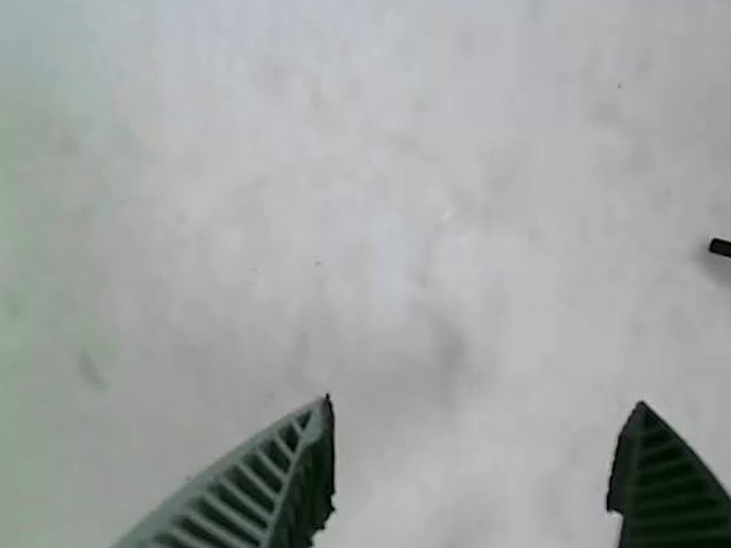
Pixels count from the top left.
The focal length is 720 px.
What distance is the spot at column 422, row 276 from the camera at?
14.9 cm
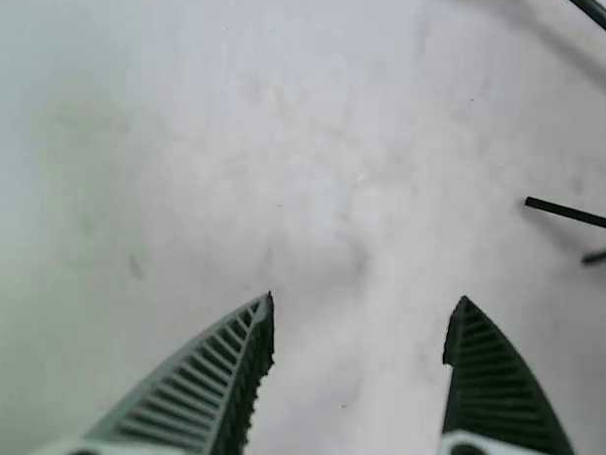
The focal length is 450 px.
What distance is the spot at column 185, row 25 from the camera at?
15.4 cm
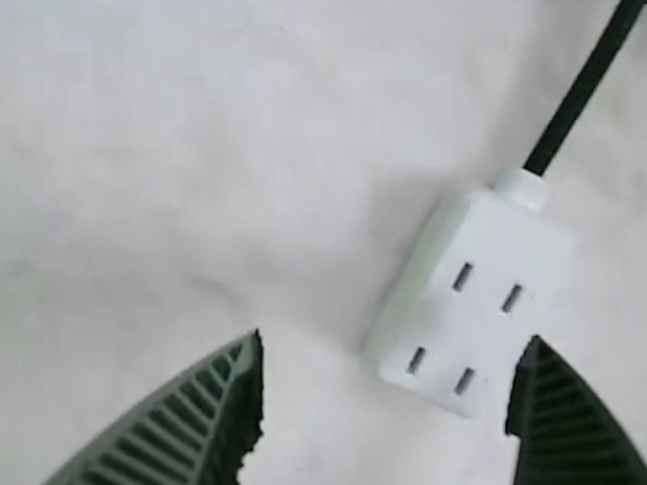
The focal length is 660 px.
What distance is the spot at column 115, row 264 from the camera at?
15.5 cm
